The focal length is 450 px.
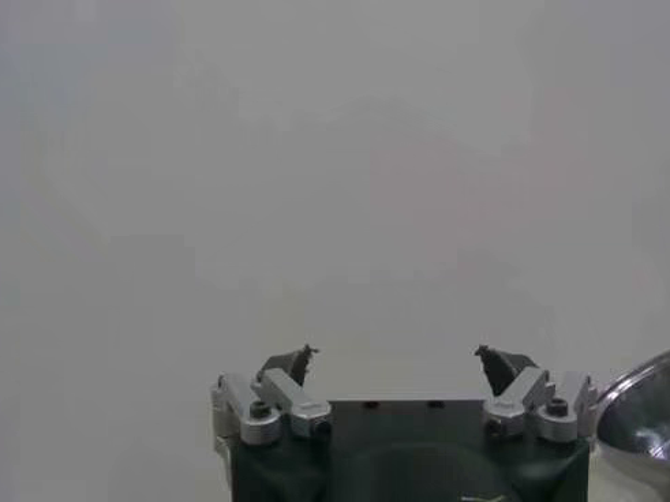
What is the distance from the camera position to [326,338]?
64.8 cm

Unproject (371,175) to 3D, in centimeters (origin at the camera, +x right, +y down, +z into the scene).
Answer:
(5.5, -11.0, 65.6)

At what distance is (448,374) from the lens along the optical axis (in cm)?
64.0

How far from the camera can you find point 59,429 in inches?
25.07

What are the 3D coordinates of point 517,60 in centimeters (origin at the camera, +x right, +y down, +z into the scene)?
(28.0, -29.1, 66.4)

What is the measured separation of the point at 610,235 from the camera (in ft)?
2.165

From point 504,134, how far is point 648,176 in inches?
9.80

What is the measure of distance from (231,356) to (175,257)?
0.160 meters

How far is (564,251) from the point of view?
0.657m

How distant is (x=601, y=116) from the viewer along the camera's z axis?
665 millimetres

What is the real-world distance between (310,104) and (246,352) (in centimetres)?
36.8

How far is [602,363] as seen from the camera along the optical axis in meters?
0.635

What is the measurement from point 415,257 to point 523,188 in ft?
0.645

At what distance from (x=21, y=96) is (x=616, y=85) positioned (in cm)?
86.8

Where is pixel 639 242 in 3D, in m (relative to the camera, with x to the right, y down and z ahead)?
(0.474, -0.014, 0.658)

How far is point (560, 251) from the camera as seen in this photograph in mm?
657

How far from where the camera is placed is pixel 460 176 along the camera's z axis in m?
0.657

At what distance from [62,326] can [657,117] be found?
3.090 ft
